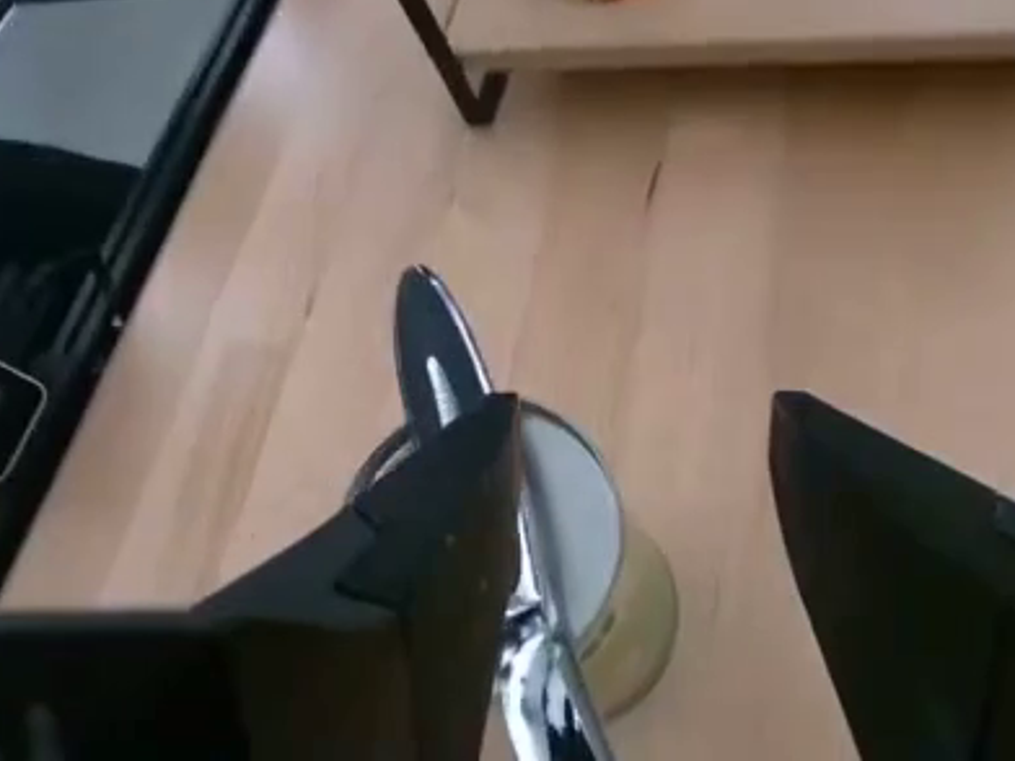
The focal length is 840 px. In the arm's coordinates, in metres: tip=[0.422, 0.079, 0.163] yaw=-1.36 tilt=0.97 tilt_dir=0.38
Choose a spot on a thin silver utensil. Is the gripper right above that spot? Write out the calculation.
Thin silver utensil: at (446, 358)
Going straight down, the gripper lands at: (758, 664)
Gap right in the picture ≈ -0.058 m
Gap up in the picture ≈ 0.050 m
Picture right, in the arm's axes = (cos(yaw), sin(yaw)) = (cos(-1.36), sin(-1.36)) = (0.209, -0.978)
Picture up, in the arm's axes = (-sin(yaw), cos(yaw)) = (0.978, 0.209)
Move = gap right × picture right + gap up × picture up = -0.058 × (0.209, -0.978) + 0.050 × (0.978, 0.209) = (0.037, 0.067) m
New position = tip + move = (0.422, 0.079) + (0.037, 0.067) = (0.459, 0.146) m
Distance to move = √(0.037² + 0.067²) = 0.077 m
Lined up (within 0.02 m)? 0.077 ≥ 0.02, so no
